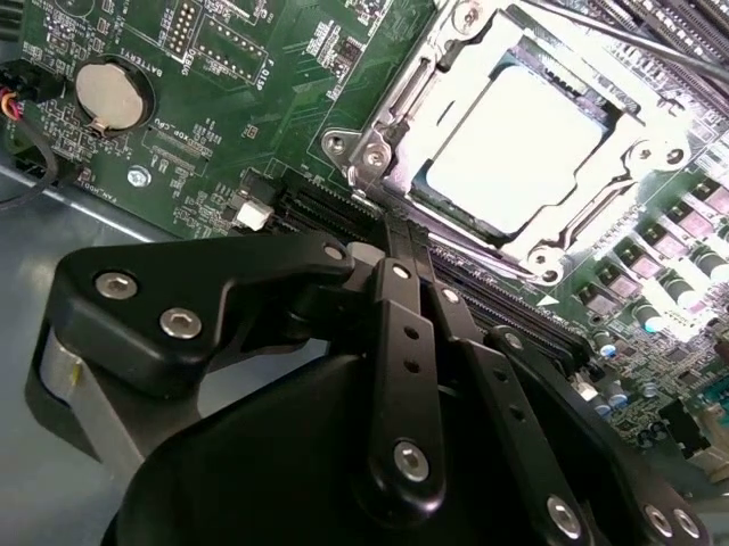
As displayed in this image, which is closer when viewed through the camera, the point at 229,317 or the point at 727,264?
the point at 229,317

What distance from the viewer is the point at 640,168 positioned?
0.14 m

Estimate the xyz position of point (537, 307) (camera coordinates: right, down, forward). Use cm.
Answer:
(7.0, 1.5, 18.0)

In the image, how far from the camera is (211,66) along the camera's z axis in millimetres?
135

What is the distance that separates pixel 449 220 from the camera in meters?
0.16

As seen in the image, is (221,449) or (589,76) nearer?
(221,449)

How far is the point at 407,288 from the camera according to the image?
112 millimetres

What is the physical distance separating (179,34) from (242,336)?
0.308 feet

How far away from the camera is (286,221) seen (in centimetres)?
15.7

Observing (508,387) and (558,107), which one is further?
(558,107)

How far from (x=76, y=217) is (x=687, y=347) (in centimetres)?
24.3

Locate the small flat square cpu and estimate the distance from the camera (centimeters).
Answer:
(515, 148), 13.7 centimeters

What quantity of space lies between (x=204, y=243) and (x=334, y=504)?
2.21 inches

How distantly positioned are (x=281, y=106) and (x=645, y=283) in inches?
5.83

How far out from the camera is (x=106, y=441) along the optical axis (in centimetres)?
6.8

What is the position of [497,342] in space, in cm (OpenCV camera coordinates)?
(3.4, 1.8, 11.5)

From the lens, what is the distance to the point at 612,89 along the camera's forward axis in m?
0.13

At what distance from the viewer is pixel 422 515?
0.192ft
